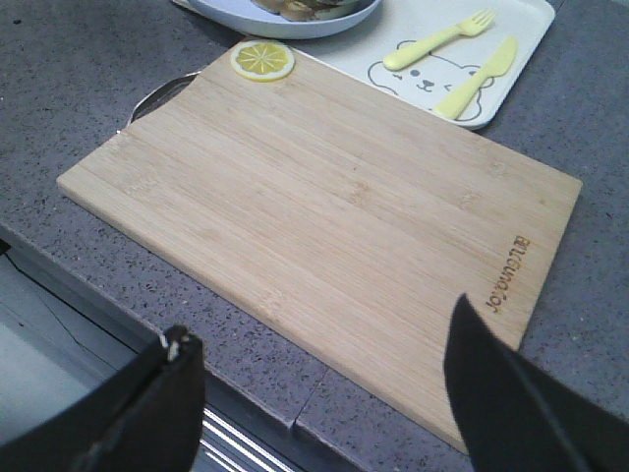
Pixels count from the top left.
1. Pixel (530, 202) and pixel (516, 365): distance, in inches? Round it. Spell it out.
Thirteen inches
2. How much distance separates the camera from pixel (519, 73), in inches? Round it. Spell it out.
Nineteen inches
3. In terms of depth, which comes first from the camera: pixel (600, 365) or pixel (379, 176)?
Pixel (600, 365)
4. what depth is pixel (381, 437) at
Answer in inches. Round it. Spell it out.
Eleven inches
